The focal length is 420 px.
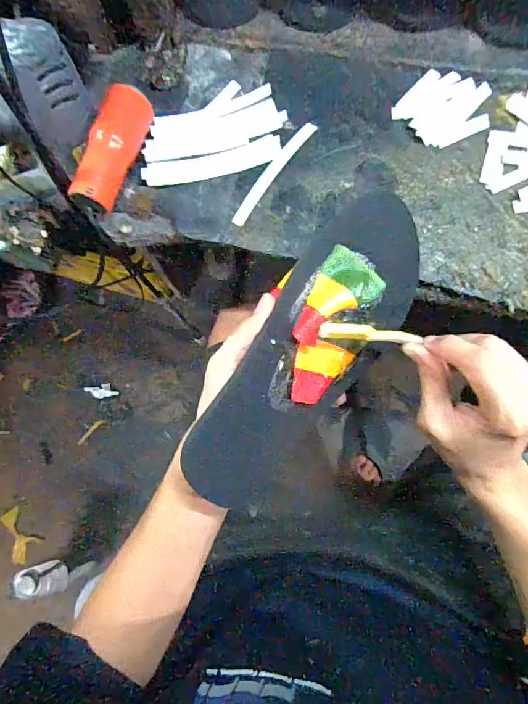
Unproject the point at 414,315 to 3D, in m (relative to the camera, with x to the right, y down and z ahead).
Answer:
(0.154, -0.036, 0.433)

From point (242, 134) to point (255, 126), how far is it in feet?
0.053

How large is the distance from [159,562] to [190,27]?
1.807ft

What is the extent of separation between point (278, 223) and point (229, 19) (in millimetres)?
242

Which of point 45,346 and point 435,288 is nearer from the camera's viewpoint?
point 435,288

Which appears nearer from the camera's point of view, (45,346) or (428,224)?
(428,224)

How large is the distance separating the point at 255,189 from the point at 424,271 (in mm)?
190

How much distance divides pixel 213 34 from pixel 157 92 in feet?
0.286

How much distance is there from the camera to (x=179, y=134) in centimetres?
46.8

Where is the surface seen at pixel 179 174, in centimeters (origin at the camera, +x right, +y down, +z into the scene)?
(-8.8, -18.4, 45.7)

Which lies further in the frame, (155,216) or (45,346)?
(45,346)

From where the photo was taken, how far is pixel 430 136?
17.62 inches

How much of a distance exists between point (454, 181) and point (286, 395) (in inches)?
11.27

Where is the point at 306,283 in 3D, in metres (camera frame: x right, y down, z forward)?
(0.033, -0.052, 0.330)

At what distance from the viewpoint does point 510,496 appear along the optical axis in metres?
0.319

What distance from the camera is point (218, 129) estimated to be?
1.547 feet

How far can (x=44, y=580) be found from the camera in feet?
2.745

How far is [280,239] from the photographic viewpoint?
436 millimetres

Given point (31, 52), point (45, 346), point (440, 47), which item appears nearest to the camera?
point (31, 52)

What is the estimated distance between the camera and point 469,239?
0.417 meters

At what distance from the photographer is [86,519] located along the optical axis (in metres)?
1.006

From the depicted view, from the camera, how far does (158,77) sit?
19.86 inches

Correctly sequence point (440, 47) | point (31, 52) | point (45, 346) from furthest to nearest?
point (45, 346), point (440, 47), point (31, 52)
